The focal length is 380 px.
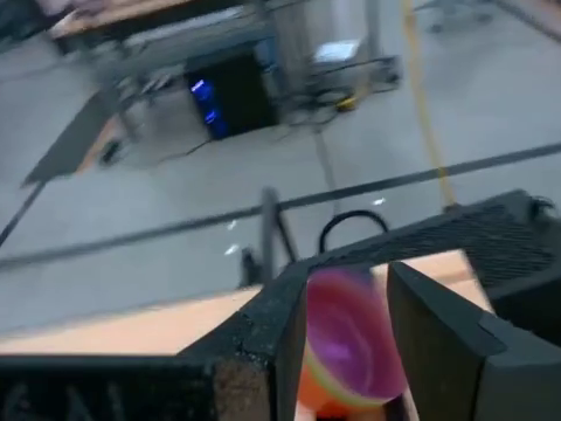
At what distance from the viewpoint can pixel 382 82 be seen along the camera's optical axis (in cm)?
249.2

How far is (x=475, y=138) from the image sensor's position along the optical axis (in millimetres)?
1845

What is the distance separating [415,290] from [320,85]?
2.656 m

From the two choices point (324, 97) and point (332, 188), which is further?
point (324, 97)

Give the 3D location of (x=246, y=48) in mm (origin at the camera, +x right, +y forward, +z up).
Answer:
(-189, 2136, 912)

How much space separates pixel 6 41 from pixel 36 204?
442.6 centimetres

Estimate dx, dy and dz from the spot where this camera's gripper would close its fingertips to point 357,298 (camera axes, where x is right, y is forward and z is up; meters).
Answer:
(0.051, 0.228, -0.061)

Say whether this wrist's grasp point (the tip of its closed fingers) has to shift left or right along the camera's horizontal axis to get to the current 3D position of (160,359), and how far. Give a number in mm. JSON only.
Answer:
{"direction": "left", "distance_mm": 30}

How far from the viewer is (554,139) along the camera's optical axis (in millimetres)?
1683

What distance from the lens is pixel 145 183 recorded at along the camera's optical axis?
2315mm

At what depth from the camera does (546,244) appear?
696mm

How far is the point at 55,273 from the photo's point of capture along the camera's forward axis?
1.933 m

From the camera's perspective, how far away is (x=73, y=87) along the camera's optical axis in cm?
391.5

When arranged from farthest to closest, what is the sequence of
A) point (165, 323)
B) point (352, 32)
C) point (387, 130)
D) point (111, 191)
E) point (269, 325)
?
point (352, 32) → point (111, 191) → point (387, 130) → point (165, 323) → point (269, 325)

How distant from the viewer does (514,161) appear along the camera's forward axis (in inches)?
65.03

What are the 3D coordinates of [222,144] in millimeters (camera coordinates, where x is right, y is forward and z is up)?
(-359, 2416, 418)

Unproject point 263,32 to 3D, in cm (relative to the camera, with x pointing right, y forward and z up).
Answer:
(-9.6, 224.1, 105.8)

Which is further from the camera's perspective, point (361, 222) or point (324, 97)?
point (324, 97)

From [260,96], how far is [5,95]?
342.6cm

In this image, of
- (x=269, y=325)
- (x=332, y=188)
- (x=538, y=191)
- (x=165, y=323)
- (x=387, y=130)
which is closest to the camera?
(x=269, y=325)

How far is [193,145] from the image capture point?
2.495 m

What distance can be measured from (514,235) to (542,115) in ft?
4.956

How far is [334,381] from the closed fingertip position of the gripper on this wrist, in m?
0.213

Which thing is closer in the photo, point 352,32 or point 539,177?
point 539,177

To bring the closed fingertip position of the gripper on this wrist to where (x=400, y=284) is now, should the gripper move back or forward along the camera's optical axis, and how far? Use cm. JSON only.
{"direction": "back", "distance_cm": 1.9}

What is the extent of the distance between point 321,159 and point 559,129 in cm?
118.4

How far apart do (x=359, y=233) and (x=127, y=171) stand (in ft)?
5.357
